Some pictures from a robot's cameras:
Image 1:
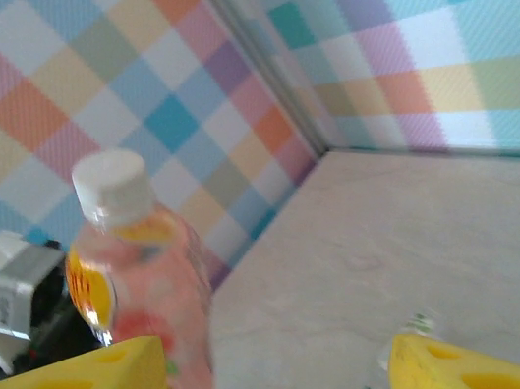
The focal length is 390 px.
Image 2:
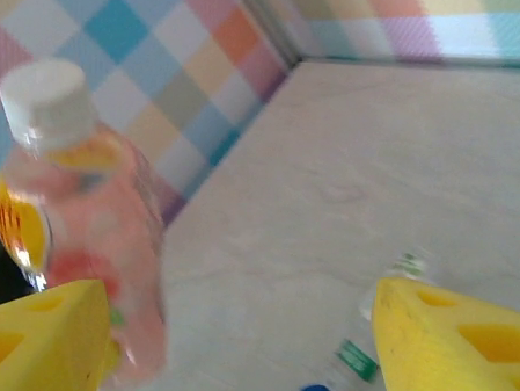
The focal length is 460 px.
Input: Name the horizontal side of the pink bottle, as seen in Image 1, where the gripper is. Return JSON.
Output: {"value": "right"}
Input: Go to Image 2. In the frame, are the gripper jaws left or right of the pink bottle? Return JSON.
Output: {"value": "right"}
